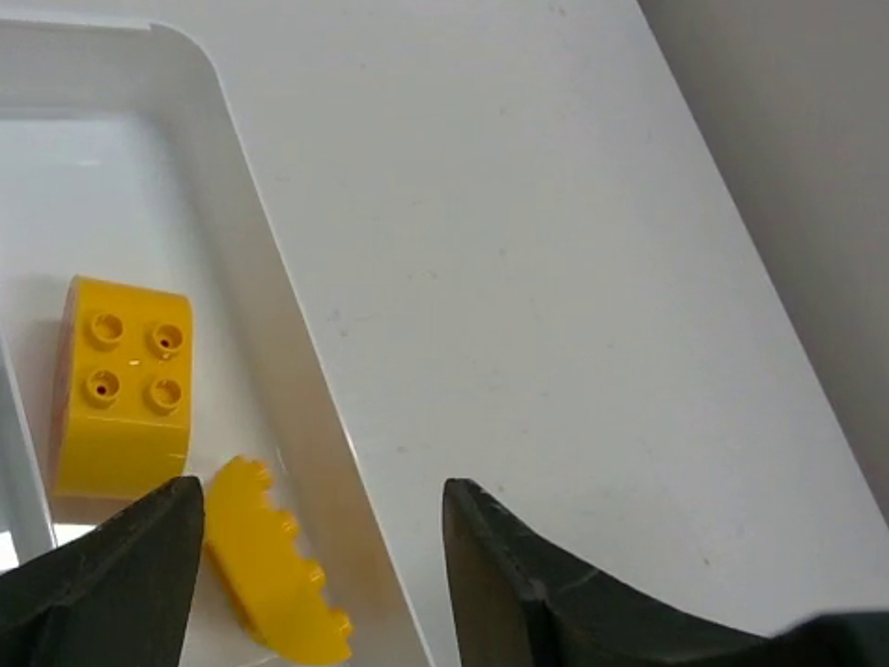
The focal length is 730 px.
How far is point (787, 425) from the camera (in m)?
0.419
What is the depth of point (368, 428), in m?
0.273
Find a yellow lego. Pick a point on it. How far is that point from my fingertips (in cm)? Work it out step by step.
Where the fingertips would meet: pixel (331, 493), depth ≈ 14.9 cm
Yellow lego: pixel (122, 383), depth ≈ 18.9 cm
Forward = object depth - fingertip depth = 18.9 - 14.9 = 4.0 cm
Right of the fingertips ≈ -5.6 cm
Down from the fingertips ≈ -2.4 cm
Straight-line distance = √(forward² + right² + down²) = √(4.0² + (-5.6)² + (-2.4)²) = 7.3 cm
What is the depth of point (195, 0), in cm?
29.9
